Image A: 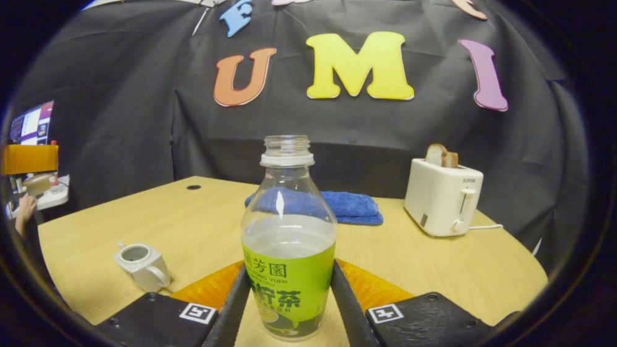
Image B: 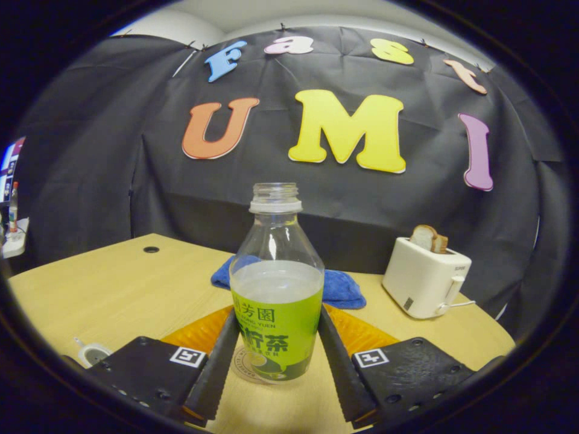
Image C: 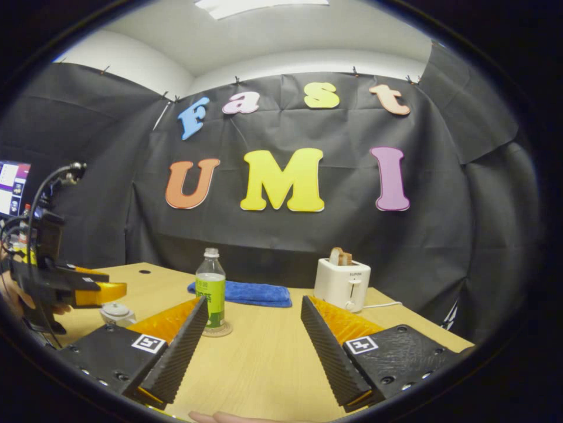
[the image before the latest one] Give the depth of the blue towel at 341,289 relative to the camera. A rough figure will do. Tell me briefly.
Somewhere near 366mm.

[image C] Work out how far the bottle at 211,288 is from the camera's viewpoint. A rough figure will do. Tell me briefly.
Roughly 296mm.

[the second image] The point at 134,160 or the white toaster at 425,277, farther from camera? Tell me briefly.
The point at 134,160.

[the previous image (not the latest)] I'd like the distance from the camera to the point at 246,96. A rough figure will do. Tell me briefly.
Roughly 597mm.

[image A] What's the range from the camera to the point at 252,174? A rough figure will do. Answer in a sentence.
It's about 728mm away.

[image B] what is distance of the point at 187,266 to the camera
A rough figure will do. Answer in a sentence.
It's about 452mm away.

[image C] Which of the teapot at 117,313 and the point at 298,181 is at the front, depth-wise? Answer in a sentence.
That would be the teapot at 117,313.

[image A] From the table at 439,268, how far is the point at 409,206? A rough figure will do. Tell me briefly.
248mm

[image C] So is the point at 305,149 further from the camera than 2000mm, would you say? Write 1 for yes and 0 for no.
0

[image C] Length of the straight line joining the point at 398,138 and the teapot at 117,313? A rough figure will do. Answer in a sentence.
That's roughly 1099mm.

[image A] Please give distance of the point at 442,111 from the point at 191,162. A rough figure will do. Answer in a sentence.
The distance is about 1055mm.

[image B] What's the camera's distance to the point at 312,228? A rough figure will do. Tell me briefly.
Approximately 523mm.

